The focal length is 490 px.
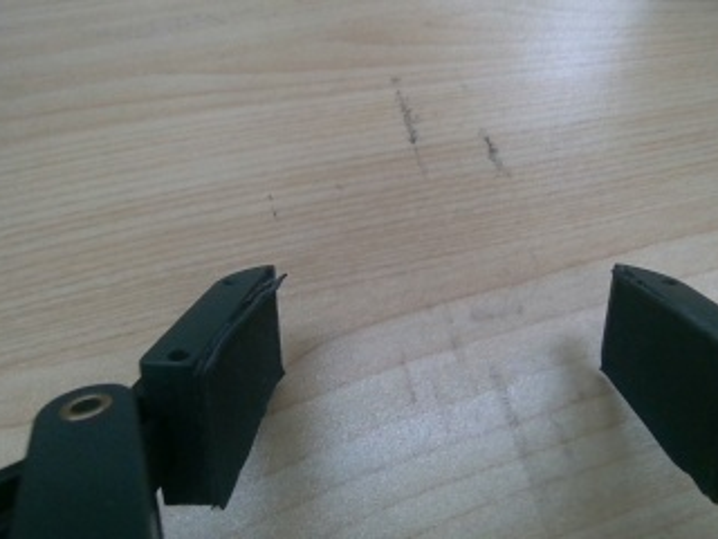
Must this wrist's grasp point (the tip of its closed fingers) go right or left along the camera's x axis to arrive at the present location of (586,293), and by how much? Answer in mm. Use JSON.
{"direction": "right", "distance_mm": 37}

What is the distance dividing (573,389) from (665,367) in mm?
30

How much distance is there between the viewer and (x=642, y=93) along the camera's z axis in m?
0.14

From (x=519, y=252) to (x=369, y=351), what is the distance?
0.148 feet

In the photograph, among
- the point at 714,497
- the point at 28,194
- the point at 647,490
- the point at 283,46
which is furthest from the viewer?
the point at 283,46

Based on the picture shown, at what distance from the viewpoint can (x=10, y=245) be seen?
0.439 ft

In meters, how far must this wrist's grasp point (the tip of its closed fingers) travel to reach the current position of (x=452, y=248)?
0.02

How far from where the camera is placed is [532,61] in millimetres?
155

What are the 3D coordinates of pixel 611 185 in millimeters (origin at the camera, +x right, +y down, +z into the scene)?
(69, -23, 128)

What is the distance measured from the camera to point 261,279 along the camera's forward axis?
8.8cm

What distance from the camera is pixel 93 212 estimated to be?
0.451 ft

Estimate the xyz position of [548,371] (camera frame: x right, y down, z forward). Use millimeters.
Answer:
(42, 22, 104)

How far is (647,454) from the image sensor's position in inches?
3.69

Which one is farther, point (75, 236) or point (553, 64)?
point (553, 64)

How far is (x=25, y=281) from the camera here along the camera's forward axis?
0.419ft

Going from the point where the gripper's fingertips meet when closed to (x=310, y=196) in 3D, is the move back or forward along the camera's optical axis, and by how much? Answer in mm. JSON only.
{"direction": "forward", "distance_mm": 22}

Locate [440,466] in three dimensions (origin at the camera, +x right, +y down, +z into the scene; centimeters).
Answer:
(1.7, 3.9, 9.7)

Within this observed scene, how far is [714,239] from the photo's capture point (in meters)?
0.12

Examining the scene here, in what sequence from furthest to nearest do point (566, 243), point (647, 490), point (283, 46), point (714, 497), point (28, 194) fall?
point (283, 46) → point (28, 194) → point (566, 243) → point (647, 490) → point (714, 497)

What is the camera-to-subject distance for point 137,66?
168 millimetres

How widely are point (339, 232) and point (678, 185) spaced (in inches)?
3.66

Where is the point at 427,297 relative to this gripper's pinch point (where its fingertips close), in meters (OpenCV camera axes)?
(-0.001, -0.001, 0.003)

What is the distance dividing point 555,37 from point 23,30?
189 mm

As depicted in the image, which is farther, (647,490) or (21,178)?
(21,178)

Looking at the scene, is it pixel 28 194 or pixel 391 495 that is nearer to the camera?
pixel 391 495

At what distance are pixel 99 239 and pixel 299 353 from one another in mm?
64
